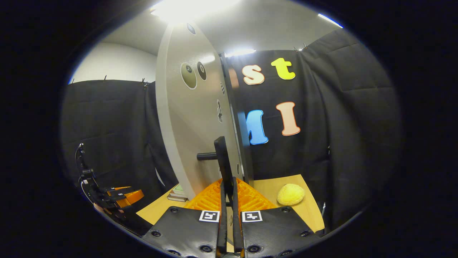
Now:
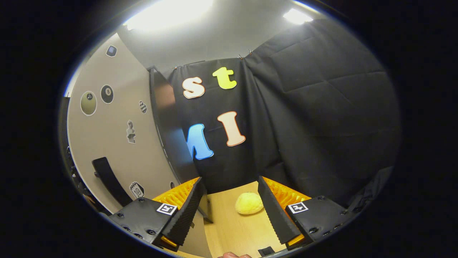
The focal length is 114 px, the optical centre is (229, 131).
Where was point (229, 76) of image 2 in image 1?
[288, 67]
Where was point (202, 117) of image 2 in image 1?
[261, 104]
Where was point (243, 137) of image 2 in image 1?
[298, 129]
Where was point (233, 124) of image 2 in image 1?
[290, 114]
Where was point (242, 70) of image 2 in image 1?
[299, 63]
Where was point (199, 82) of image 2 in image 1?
[259, 70]
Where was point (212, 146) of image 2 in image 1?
[267, 133]
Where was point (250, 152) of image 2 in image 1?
[301, 144]
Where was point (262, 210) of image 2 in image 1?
[300, 202]
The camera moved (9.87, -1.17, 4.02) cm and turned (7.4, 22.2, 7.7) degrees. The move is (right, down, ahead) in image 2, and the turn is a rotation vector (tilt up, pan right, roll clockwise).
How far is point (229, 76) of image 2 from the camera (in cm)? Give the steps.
In image 1: (288, 67)
Lens distortion: too large to triangulate
Estimated depth ≈ 96.5 cm
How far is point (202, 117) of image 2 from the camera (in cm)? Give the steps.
In image 1: (261, 104)
Lens distortion: too large to triangulate
Estimated depth ≈ 87.4 cm
